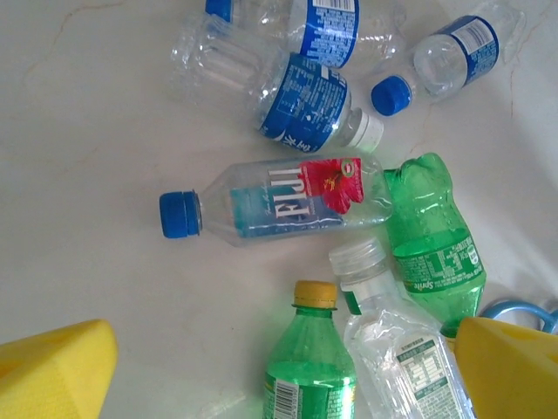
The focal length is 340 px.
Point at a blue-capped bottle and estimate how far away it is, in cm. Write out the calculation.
Pixel: (258, 201)
Opposite edges: (160, 216), (386, 184)
Apparent size = √((386 − 160)² + (216 − 184)²) = 228 px
Real size ≈ 16.0 cm
Distance from the camera = focal length × real size / apparent size = 340 × 16.0 / 228 = 23.9 cm
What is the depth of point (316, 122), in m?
0.235
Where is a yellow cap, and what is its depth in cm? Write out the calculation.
Pixel: (315, 294)
Opposite edges: (294, 293), (335, 296)
Apparent size = √((335 − 294)² + (296 − 293)²) = 41 px
Real size ≈ 2.8 cm
Distance from the camera = focal length × real size / apparent size = 340 × 2.8 / 41 = 23.2 cm
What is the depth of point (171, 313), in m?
0.244
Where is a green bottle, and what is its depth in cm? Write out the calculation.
Pixel: (310, 375)
Opposite edges: (274, 349), (348, 353)
Apparent size = √((348 − 274)² + (353 − 349)²) = 74 px
Real size ≈ 4.9 cm
Distance from the camera = focal length × real size / apparent size = 340 × 4.9 / 74 = 22.5 cm
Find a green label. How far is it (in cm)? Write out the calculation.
Pixel: (446, 268)
Opposite edges: (405, 278), (477, 257)
Apparent size = √((477 − 405)² + (278 − 257)²) = 75 px
Real size ≈ 5.5 cm
Distance from the camera = focal length × real size / apparent size = 340 × 5.5 / 75 = 24.9 cm
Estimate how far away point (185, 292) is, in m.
0.248
